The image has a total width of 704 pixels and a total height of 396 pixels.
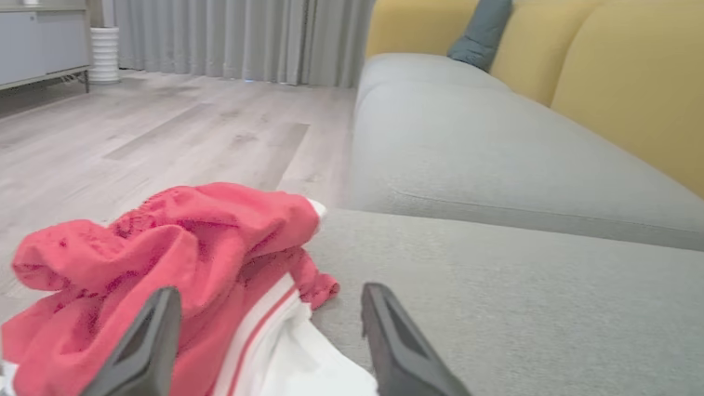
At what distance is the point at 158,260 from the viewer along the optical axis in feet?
0.762

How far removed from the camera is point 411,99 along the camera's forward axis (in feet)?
4.286

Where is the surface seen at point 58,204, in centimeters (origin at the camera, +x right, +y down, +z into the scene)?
(-88.5, 1.1, 125.3)

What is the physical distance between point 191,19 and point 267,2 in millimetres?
649

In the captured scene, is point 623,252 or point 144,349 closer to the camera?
point 144,349

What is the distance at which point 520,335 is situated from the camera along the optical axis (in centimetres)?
33.1

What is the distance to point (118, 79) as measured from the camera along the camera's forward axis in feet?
10.726

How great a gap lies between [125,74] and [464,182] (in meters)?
3.579

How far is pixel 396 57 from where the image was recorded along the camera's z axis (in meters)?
2.646

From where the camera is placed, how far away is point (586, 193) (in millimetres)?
758

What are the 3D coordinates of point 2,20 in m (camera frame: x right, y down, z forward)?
(-1.651, -0.866, 1.993)

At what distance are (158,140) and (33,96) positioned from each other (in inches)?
50.47

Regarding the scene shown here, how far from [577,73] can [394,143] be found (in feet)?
3.032

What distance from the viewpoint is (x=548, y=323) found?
351 mm

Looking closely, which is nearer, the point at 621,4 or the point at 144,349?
the point at 144,349

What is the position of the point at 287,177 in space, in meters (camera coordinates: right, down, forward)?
(-0.245, -0.079, 1.742)

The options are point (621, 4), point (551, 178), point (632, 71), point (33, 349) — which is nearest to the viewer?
point (33, 349)

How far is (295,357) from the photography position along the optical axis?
0.272 metres

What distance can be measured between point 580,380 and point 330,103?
119.32 inches

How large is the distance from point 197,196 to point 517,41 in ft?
7.060

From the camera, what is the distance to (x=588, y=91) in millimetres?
1468

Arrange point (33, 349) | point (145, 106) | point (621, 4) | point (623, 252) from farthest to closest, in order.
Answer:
point (145, 106)
point (621, 4)
point (623, 252)
point (33, 349)
